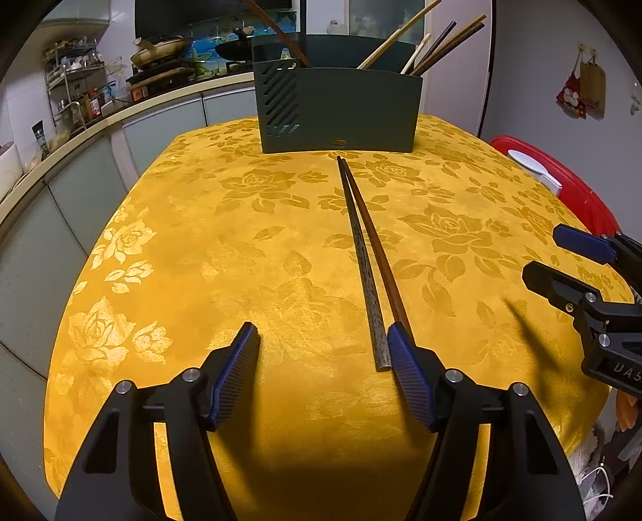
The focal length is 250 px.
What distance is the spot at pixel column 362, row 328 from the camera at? Looking through the camera, the spot at pixel column 362, row 328 is about 0.129 metres away.
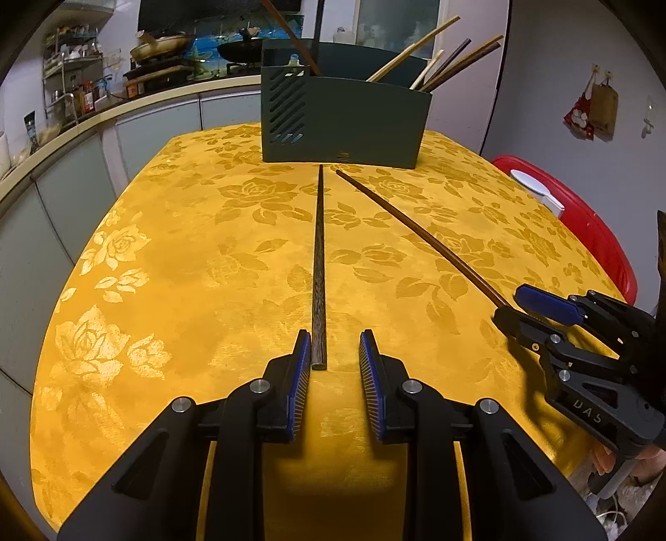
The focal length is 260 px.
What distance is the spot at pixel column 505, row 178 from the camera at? Looking through the camera, the spot at pixel column 505, row 178 is about 0.390 metres away.
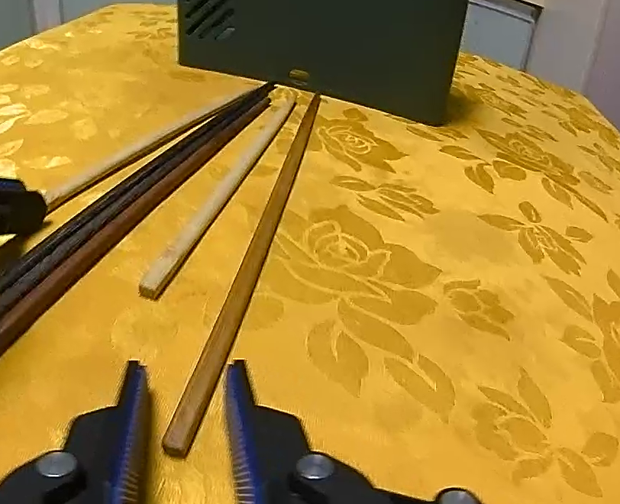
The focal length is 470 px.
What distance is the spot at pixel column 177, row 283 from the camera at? Looking through the camera, the spot at pixel column 177, row 283 is about 0.157 metres away.
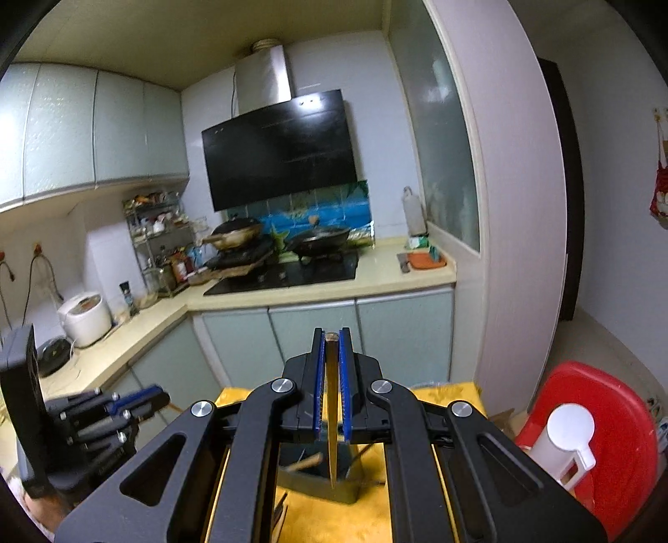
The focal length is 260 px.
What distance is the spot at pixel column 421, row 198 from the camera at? Looking through the camera, the spot at pixel column 421, row 198 is about 1.318 metres away.
